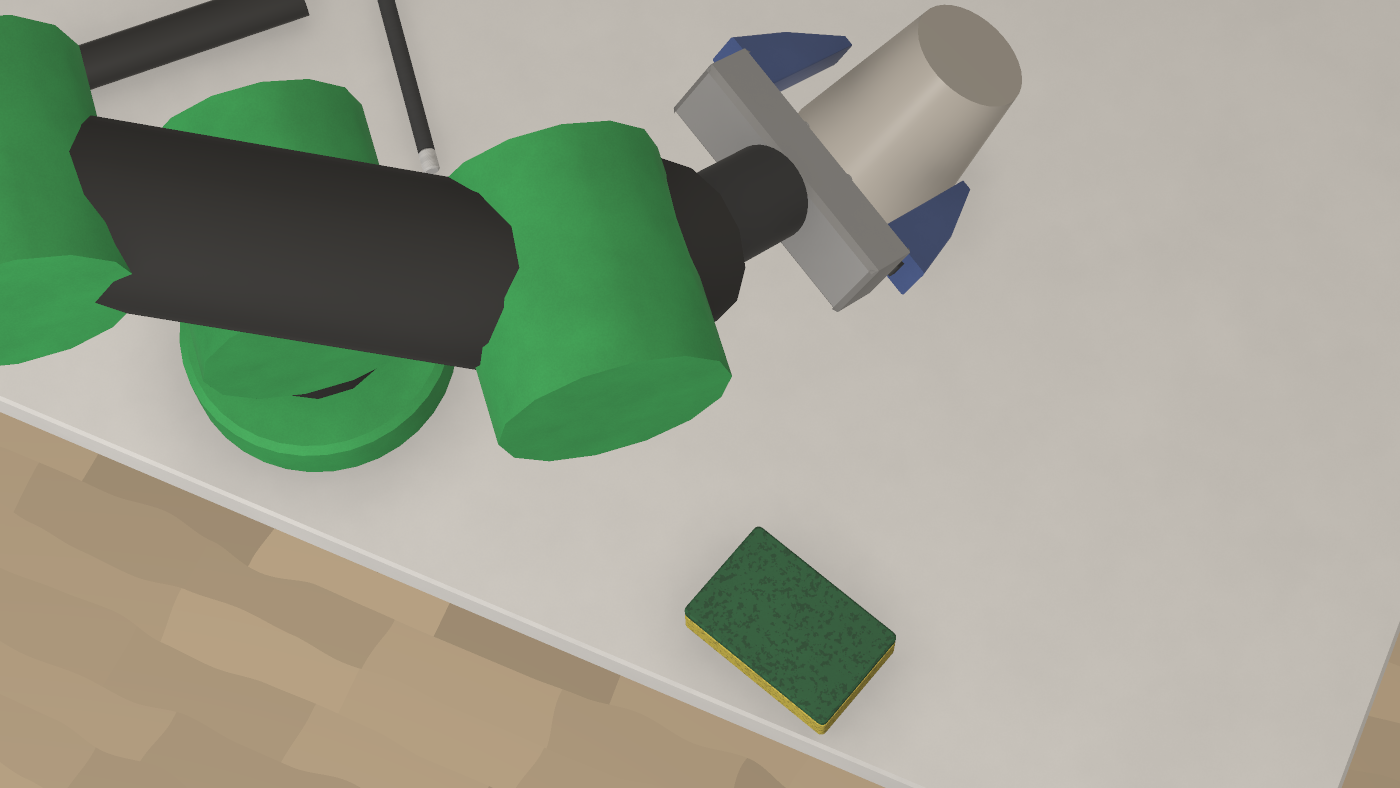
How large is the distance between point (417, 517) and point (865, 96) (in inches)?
12.54

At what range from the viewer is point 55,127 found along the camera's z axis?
50.91 inches

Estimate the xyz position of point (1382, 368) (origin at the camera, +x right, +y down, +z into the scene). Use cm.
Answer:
(36.0, -1.3, 158.4)

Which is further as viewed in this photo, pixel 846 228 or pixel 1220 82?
pixel 1220 82

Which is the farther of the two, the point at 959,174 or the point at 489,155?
the point at 959,174

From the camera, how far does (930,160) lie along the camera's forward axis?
5.023 feet

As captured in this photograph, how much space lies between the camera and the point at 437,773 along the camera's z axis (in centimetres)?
242.2

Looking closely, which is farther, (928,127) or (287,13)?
(287,13)

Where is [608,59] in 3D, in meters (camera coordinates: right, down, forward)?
(-0.050, -0.184, 1.651)

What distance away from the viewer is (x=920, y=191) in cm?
154.8

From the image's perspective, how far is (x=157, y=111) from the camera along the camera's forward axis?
1.64 m

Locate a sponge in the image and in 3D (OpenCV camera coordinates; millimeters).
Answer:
[790, 630], at (46, 119, 1512)

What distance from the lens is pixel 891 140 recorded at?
1527 mm

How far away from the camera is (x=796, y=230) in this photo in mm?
1460

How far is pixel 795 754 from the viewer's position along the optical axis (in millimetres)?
2423

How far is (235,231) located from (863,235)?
1.055ft

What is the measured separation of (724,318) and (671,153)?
10.0 cm

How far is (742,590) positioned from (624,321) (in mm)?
258
